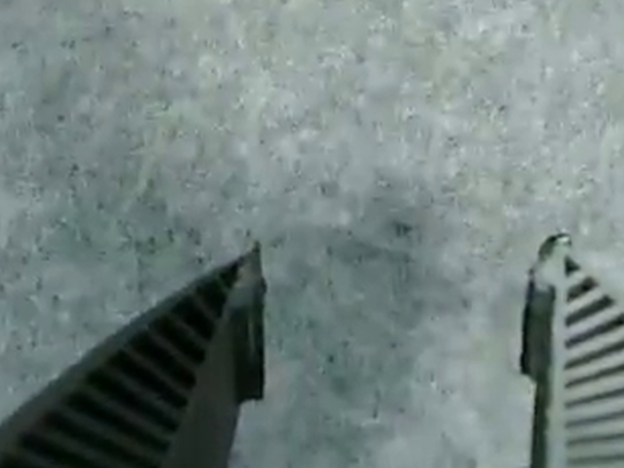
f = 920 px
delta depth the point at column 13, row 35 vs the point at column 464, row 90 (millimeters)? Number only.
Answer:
35
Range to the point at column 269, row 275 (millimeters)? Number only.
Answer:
176
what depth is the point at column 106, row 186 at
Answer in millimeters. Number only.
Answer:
191
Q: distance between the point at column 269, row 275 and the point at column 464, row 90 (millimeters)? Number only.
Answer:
51
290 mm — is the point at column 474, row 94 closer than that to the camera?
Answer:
Yes.
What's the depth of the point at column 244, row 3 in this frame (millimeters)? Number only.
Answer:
192
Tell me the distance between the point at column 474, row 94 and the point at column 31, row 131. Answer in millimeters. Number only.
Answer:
97
